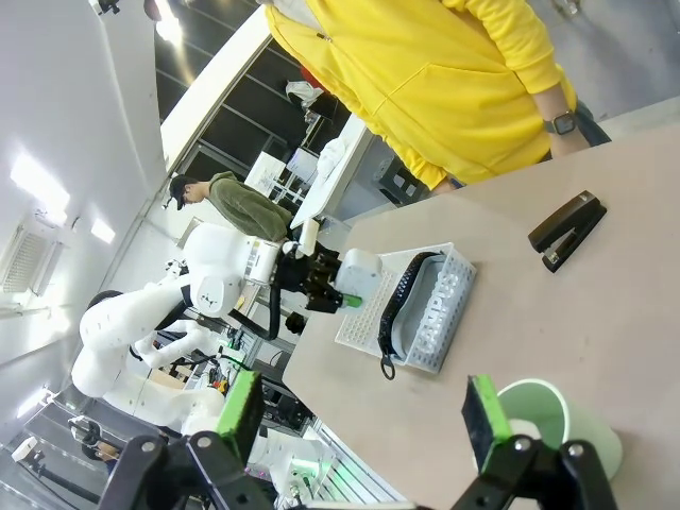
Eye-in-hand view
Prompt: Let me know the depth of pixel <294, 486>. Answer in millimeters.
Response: Roughly 967 millimeters from the viewpoint.

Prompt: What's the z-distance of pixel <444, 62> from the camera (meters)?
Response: It's 0.600 meters away.

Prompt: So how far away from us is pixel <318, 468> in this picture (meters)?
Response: About 0.966 meters from the camera.

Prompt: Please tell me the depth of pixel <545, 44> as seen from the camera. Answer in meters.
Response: Its depth is about 0.497 meters.

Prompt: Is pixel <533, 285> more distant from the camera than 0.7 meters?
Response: no

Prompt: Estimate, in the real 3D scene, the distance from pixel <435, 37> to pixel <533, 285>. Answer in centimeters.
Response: The distance is about 44.0 centimeters.

